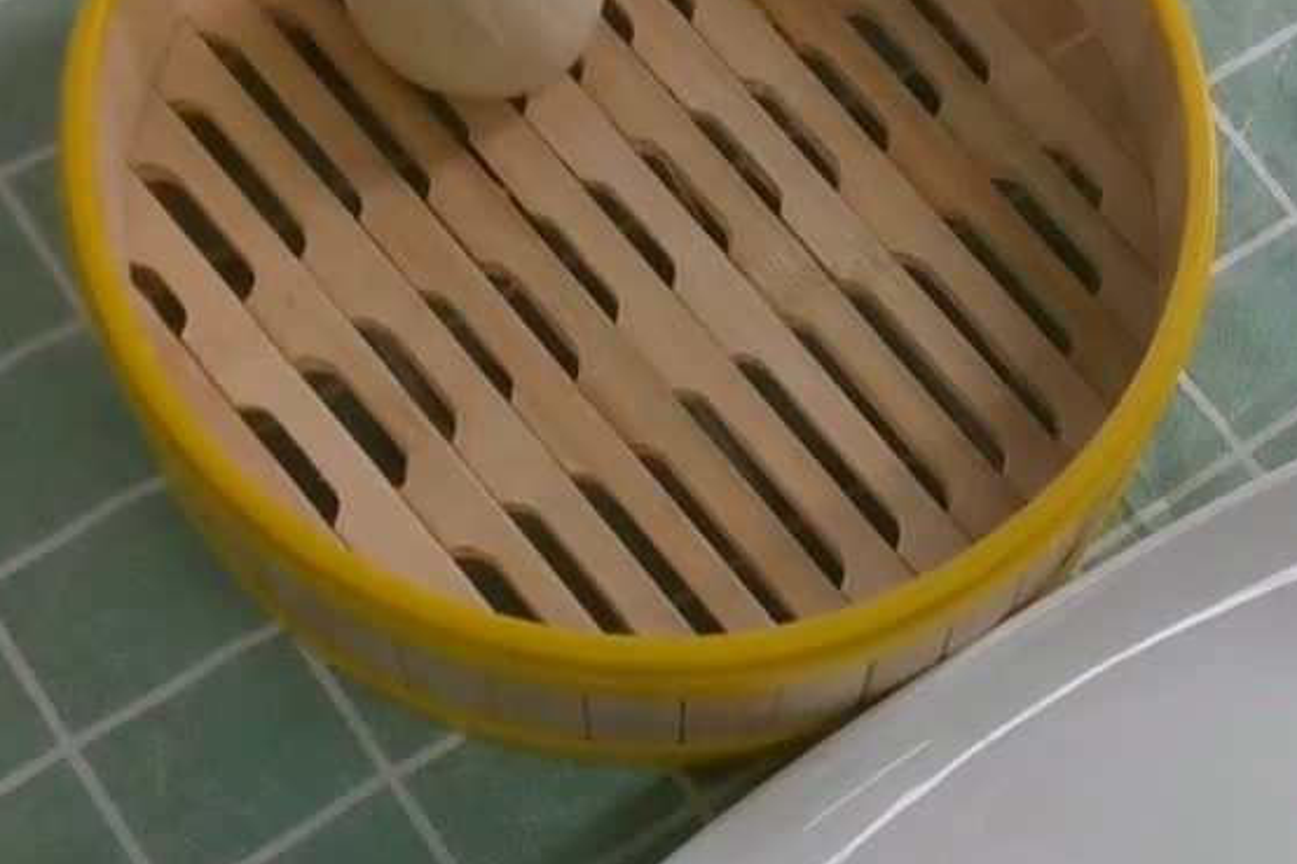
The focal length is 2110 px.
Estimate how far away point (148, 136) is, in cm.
43.7
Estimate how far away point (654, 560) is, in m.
0.431
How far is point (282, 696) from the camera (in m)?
0.433
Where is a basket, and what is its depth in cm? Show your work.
Location: (654, 366)
Edges: (83, 272), (1206, 272)
Apparent size = 1206 - 83 = 1123 px
Actual size ≈ 21.1 cm
Distance = focal length · actual size / apparent size = 2110 · 21.1 / 1123 = 39.6 cm
